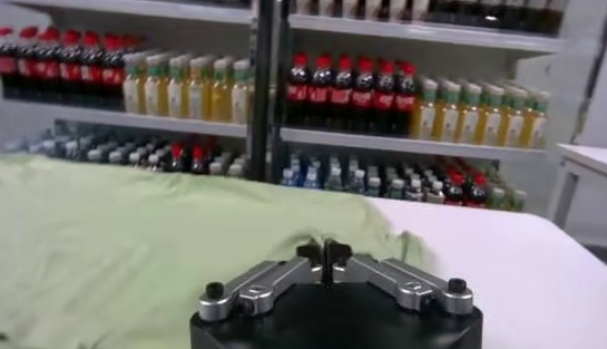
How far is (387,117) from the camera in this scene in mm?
1232

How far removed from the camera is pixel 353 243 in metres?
0.394

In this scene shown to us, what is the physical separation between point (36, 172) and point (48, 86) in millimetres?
953

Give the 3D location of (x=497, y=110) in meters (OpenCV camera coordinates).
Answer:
(0.635, -0.208, 1.184)

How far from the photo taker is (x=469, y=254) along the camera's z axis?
1.288 feet

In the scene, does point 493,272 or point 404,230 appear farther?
point 404,230

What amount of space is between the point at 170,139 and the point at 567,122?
1422 millimetres

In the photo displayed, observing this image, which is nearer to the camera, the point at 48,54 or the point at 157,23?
the point at 48,54

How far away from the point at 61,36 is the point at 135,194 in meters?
1.100

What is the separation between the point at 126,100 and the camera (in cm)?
125.4

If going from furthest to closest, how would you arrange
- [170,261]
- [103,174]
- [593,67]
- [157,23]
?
1. [157,23]
2. [593,67]
3. [103,174]
4. [170,261]

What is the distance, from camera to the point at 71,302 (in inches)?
11.10

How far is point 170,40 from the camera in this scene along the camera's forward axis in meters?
1.501

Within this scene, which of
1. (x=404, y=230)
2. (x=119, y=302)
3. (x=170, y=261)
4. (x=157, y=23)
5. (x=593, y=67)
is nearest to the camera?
(x=119, y=302)

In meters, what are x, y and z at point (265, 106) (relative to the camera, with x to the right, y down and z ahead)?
(-0.115, -0.208, 1.133)

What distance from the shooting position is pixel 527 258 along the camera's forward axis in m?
0.397

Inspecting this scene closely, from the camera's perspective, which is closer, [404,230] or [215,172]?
[404,230]

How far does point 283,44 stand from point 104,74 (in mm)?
617

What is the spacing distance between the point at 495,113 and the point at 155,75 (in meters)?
1.129

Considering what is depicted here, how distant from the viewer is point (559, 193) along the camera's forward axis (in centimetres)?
103.6

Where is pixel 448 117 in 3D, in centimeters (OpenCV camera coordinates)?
(47.6, -18.7, 119.6)

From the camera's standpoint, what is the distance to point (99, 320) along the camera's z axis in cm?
26.7

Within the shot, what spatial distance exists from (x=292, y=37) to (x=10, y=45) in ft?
3.050
